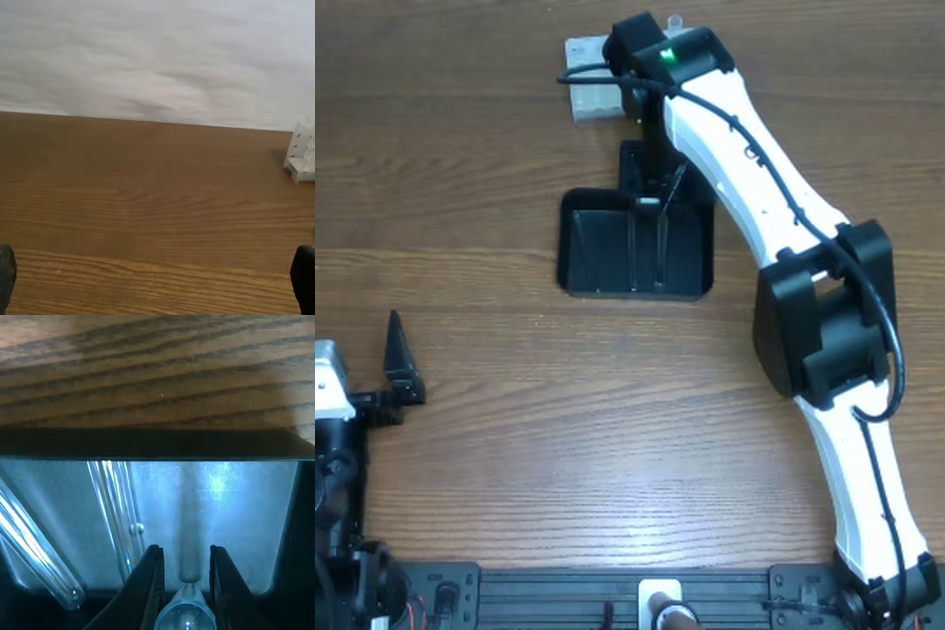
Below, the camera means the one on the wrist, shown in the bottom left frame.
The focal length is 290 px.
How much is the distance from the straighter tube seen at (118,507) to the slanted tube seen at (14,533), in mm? approx. 57 millimetres
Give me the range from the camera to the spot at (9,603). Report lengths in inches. approx. 7.2 inches
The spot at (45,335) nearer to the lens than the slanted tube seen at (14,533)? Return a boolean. true
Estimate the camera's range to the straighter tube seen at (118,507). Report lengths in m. approx. 0.152 metres
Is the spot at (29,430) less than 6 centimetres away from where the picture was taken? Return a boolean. false
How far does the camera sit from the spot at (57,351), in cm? approx. 12.0 centimetres
